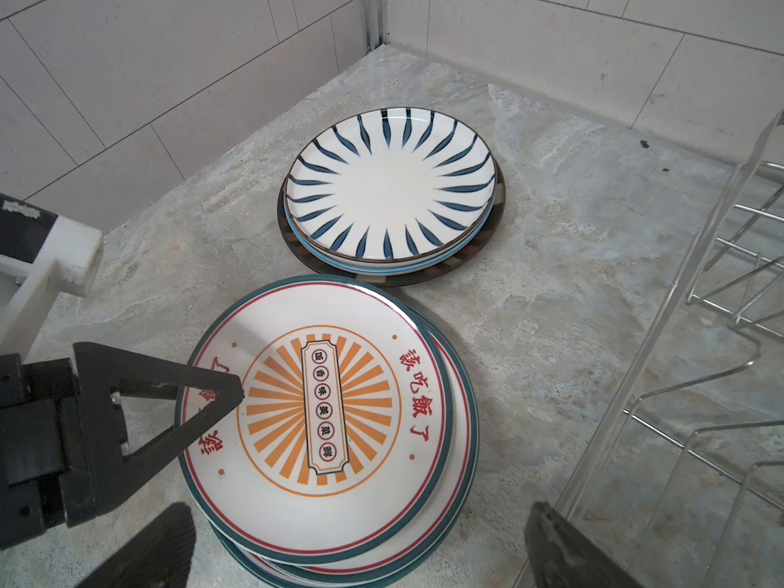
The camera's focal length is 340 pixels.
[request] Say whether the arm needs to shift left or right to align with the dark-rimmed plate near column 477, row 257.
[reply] Right.
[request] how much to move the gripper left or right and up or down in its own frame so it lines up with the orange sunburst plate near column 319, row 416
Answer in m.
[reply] Left by 0.019 m; down by 0.068 m.
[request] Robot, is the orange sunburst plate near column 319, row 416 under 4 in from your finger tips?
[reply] No.
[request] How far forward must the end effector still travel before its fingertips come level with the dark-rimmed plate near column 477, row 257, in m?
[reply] 0.254 m.
